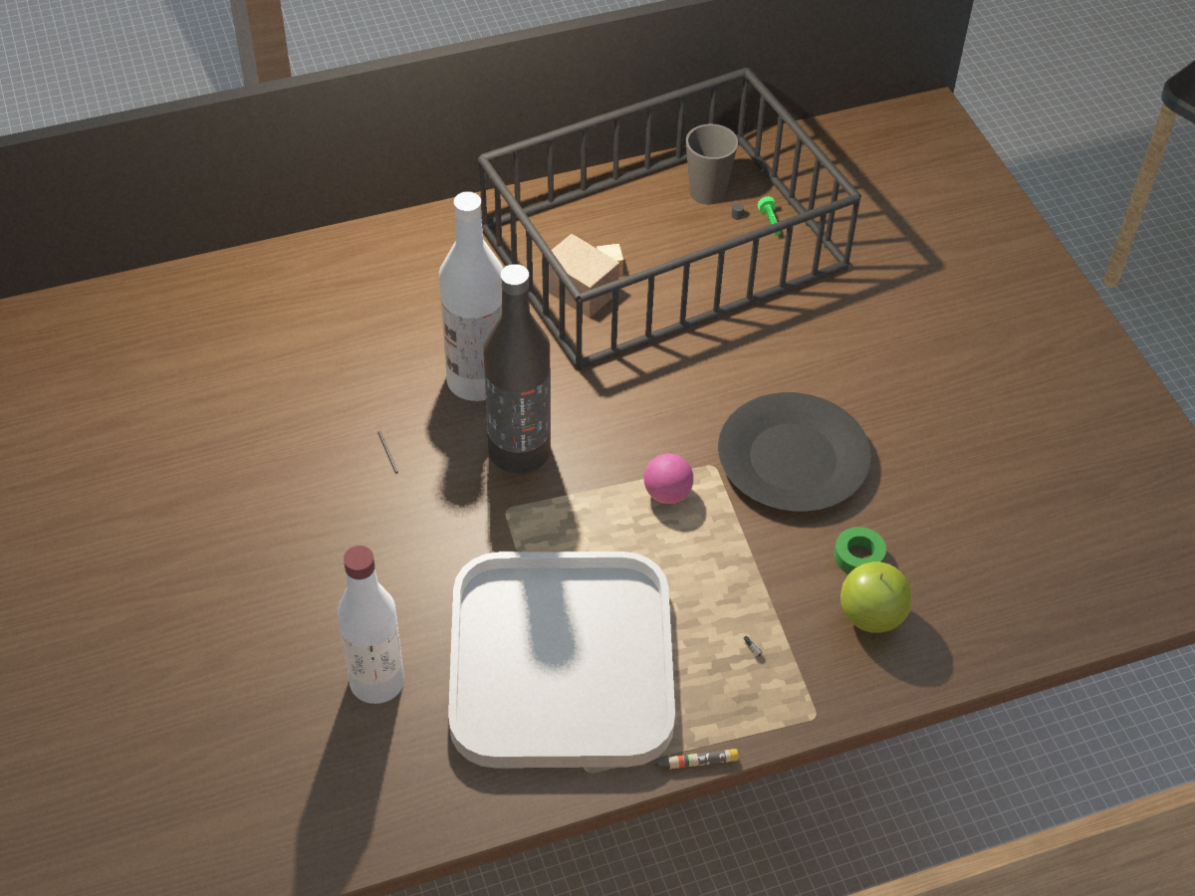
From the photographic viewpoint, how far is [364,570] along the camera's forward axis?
1.774 meters

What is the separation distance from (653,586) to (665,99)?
715 millimetres

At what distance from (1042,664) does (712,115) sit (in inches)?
35.65

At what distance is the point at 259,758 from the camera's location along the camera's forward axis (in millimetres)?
1896

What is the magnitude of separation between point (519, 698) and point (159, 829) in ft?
1.311

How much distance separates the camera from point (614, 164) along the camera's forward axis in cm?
243.2

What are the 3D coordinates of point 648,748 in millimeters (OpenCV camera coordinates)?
(54, 317, 1882)

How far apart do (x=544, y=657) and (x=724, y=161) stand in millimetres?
767

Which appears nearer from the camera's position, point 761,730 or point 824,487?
point 761,730

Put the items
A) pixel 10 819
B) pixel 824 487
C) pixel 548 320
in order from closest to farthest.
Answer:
1. pixel 10 819
2. pixel 824 487
3. pixel 548 320

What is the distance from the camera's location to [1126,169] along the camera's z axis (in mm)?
3556

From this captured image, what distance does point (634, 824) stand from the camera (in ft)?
8.640

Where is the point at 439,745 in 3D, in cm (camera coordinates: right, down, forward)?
(-16.9, 31.8, 190.9)

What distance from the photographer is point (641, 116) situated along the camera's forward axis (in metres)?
2.450

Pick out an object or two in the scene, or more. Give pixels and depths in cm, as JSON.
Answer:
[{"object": "marker", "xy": [699, 759], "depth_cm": 189.0}, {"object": "bolt", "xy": [768, 209], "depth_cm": 241.7}]

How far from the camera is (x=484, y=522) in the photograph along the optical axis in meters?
2.097

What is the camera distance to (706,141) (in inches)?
95.48

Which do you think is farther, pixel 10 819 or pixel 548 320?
pixel 548 320
